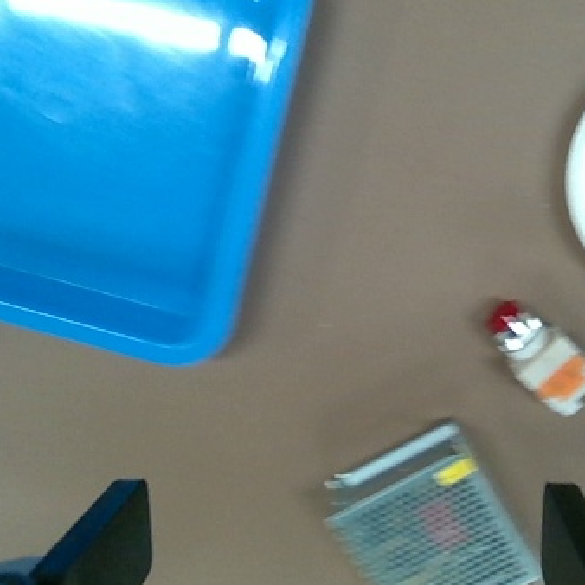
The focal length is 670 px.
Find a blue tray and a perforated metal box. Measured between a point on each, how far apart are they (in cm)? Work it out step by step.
Blue tray: at (64, 51), depth: about 39.9 cm
Perforated metal box: at (423, 523), depth: about 43.4 cm
Offset across the image: about 36.6 cm
Depth offset = 43.4 - 39.9 = 3.5 cm
Total distance = sqrt(offset across the image^2 + depth offset^2) = sqrt(36.6^2 + 3.5^2) = 36.8 cm
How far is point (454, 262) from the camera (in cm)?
43.2
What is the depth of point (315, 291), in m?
0.436
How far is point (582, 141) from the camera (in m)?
0.402
